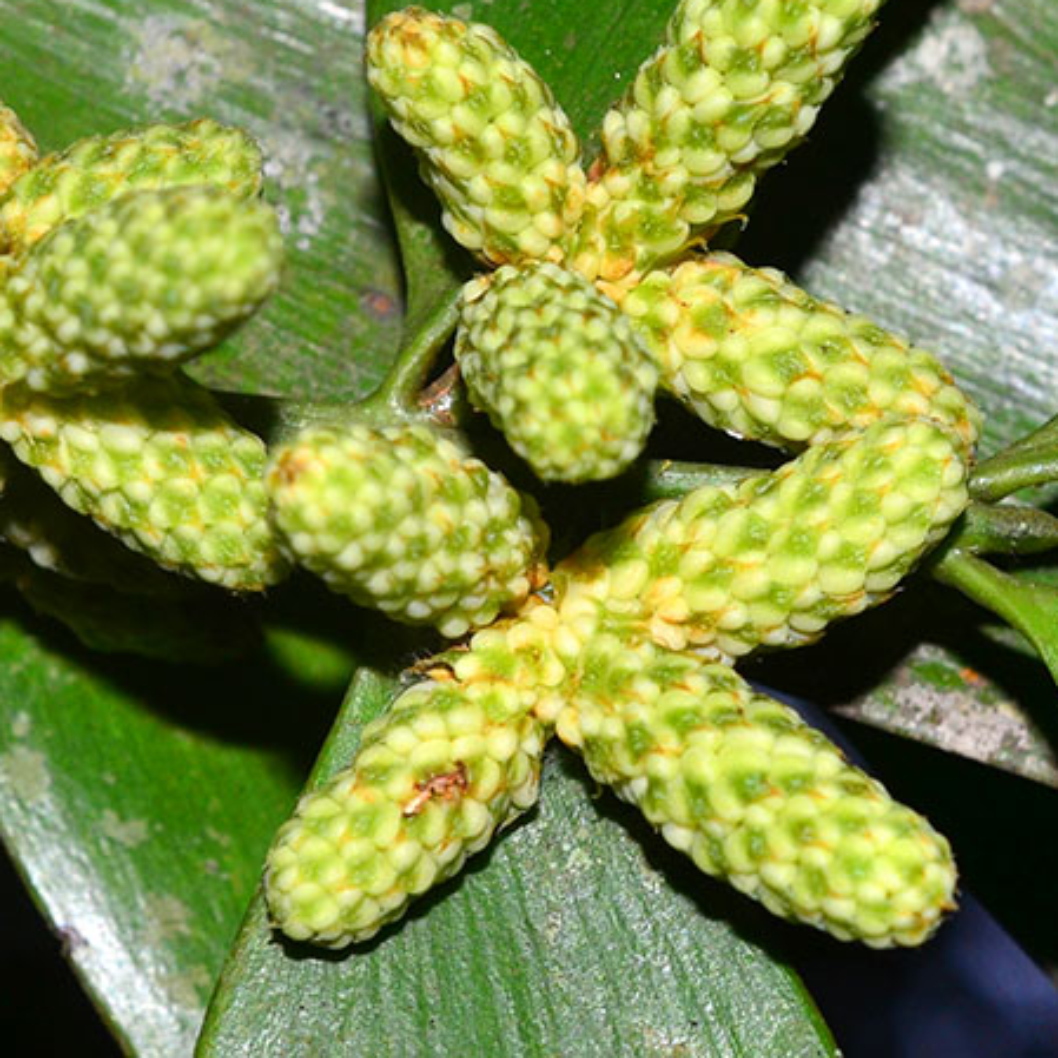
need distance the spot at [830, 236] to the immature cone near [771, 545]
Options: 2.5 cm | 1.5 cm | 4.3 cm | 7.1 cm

2.5 cm

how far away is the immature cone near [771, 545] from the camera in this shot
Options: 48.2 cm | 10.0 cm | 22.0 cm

10.0 cm

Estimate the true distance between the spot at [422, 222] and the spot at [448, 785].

2.2 cm

